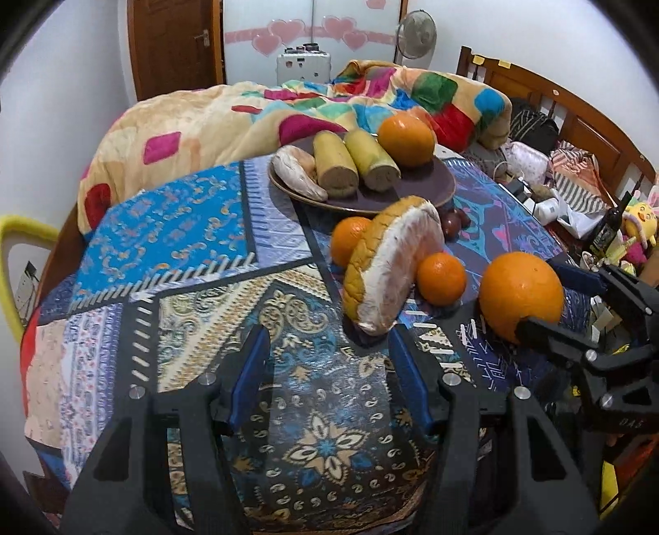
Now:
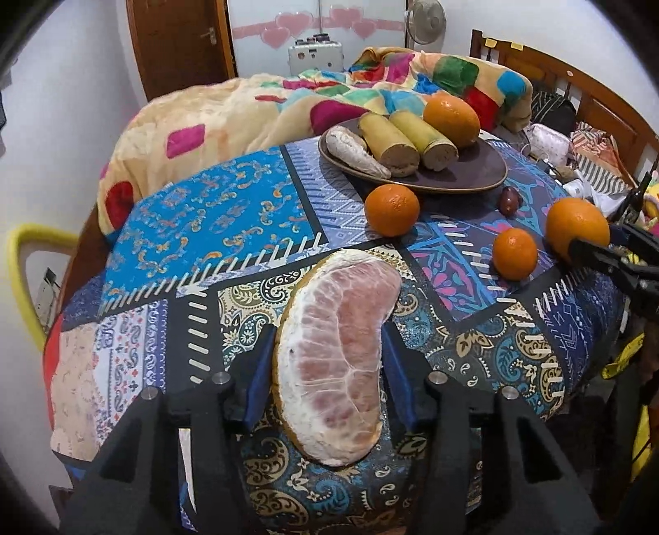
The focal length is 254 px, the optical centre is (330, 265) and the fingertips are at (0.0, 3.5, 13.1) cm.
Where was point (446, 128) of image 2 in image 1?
[396, 148]
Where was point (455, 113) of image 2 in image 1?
[407, 133]
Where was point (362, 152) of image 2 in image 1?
[300, 174]
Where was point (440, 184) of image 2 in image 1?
[375, 206]
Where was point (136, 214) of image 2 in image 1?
[107, 221]
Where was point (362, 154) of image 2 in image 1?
[300, 176]
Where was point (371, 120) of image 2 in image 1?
[322, 140]
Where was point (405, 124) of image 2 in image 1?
[355, 144]
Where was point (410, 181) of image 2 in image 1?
[346, 203]
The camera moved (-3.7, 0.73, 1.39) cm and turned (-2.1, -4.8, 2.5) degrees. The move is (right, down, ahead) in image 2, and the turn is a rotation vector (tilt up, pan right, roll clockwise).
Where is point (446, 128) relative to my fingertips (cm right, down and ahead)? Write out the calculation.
Match in image 1: (396, 148)
Lens distortion: too large to triangulate
Depth ≈ 21.7 cm
Right of the camera ≈ 12.2 cm
Down from the camera ≈ -14.4 cm
Offset = (right, down, depth) - fingertips = (12.2, -14.4, 21.7) - (0.0, 3.5, 13.1) = (12.2, -17.9, 8.6) cm
Would closing now pinch that exact spot? no
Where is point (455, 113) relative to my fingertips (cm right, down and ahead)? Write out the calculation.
Match in image 1: (407, 133)
Lens distortion: too large to triangulate
Depth ≈ 20.8 cm
Right of the camera ≈ 13.2 cm
Down from the camera ≈ -16.1 cm
Offset = (right, down, depth) - fingertips = (13.2, -16.1, 20.8) - (0.0, 3.5, 13.1) = (13.2, -19.6, 7.7) cm
Would closing now pinch that exact spot? no
